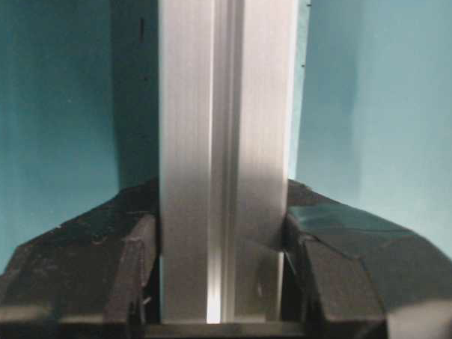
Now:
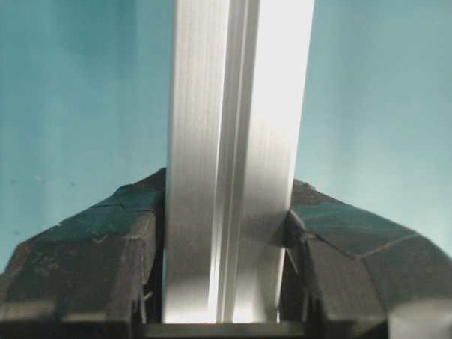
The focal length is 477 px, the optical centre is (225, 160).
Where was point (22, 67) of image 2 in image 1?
out of view
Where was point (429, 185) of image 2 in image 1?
out of view
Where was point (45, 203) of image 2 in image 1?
out of view
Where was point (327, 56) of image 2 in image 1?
[364, 107]
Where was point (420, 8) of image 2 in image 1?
out of view
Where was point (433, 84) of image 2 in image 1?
out of view
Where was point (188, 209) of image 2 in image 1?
moved
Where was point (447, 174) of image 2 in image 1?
out of view
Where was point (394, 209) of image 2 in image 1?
out of view
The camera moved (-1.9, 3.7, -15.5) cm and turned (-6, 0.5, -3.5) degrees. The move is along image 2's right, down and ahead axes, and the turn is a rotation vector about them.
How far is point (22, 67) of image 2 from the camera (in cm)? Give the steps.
Same point in image 1: out of view, so can't triangulate
Estimated depth ~ 32.0 cm
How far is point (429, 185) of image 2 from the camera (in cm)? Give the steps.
Same point in image 1: out of view, so can't triangulate
Estimated depth ~ 34.7 cm
